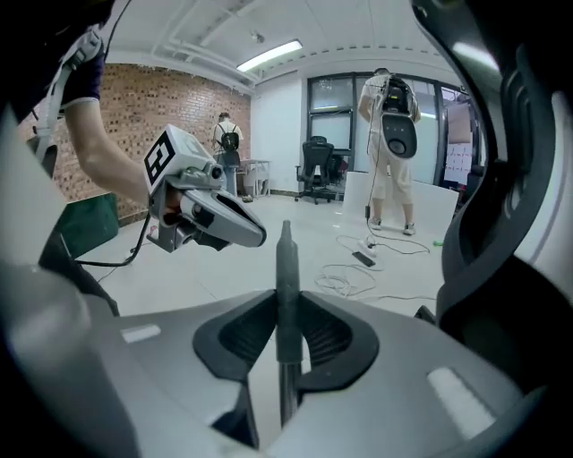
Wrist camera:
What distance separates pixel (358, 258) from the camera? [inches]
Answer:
32.6 inches
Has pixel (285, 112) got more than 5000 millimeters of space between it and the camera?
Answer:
No
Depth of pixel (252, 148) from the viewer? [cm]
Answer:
287.3 centimeters
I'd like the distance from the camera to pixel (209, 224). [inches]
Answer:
5.9 inches
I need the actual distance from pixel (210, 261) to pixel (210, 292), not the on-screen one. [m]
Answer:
0.267 meters
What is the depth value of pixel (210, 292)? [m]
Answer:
0.557 meters
